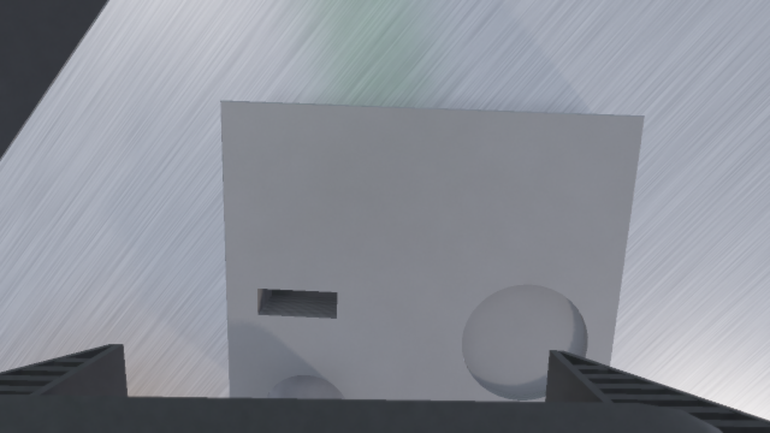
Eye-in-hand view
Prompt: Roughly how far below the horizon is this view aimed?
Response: 78 deg.

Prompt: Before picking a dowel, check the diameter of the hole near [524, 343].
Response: 5.1 cm.

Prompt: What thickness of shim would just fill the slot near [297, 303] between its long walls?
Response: 1.2 cm.

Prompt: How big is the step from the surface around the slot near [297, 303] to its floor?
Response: 2.3 cm.

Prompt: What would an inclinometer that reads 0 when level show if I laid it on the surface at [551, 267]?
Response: 0 deg.

